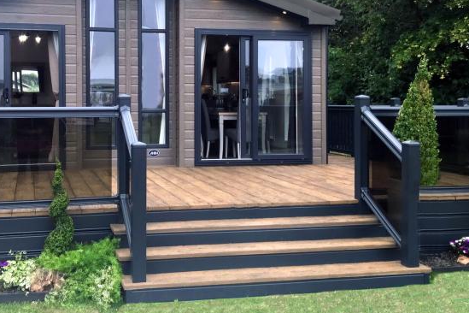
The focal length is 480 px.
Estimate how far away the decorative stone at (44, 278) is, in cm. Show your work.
Edge pixels: (30, 280), (63, 280)
Physical size ≈ 24.5 cm
Apparent size = 63 − 30 = 33 px
Depth = focal length × physical size / apparent size = 480 × 24.5 / 33 = 356.4 cm
